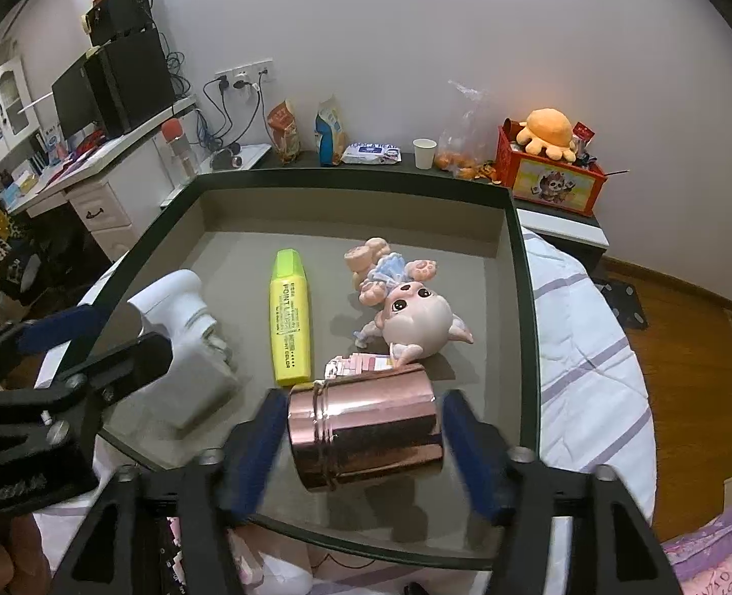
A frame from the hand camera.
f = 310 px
[request] The rose-gold metal cylinder near <364, 429> is how far from point <339, 529>? Report lengths in inches. A rough figure will do. Spell it out.
[reply] three inches
[request] Which has the lower depth value, point <611, 281> or the rose-gold metal cylinder near <364, 429>?
[reply] the rose-gold metal cylinder near <364, 429>
[request] From where this photo was taken, how far away is point <119, 365>? Report lengths in inches. A rough figure will do. Spell it out.
[reply] three inches
[request] If I'm looking through this camera, how far away is point <575, 227>? Report lengths in inches. A rough figure will do. Spell it out.
[reply] twenty-nine inches
[request] What's the depth to point <555, 364>? Report lengths in inches. A rough figure will do. Spell it out.
[reply] seven inches
[request] Which is at less depth: point <339, 529> or point <585, 395>?
[reply] point <339, 529>
[request] From the camera, how far is point <371, 504>? Report lengths in inches. A rough figure will do. Spell it out.
[reply] five inches
[request] What's the straight distance from point <611, 281> over to point <555, 364>? Report lengths in inches. A rough figure will do. Spell it out.
[reply] fifty-four inches
